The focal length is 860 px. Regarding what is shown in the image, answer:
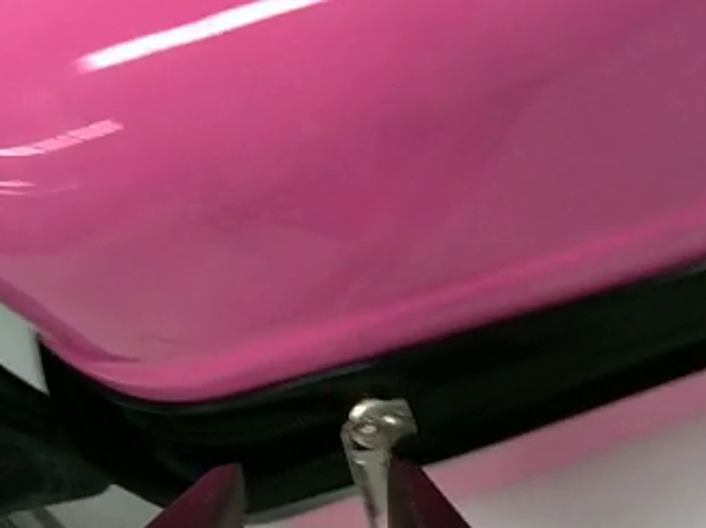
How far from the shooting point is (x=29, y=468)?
22.8 centimetres

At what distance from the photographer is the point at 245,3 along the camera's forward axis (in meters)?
0.129

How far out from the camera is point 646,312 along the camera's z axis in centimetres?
18.8

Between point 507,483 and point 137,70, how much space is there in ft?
0.713

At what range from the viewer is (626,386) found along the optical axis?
0.635 ft

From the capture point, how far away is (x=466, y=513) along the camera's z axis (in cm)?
30.4

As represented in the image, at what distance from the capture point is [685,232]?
17.7cm

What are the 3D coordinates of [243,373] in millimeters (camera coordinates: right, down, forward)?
(-24, 24, 185)

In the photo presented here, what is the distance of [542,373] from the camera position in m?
0.191

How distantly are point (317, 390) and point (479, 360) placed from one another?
3.7cm

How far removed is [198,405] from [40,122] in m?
0.081

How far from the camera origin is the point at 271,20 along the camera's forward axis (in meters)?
0.129

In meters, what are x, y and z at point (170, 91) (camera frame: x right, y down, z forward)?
(-0.027, -0.025, 0.132)

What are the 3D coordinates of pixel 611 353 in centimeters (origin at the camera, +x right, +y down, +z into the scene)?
(5.8, 2.0, 19.0)

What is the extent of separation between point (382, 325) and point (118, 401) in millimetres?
67

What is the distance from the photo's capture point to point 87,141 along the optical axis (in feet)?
0.437
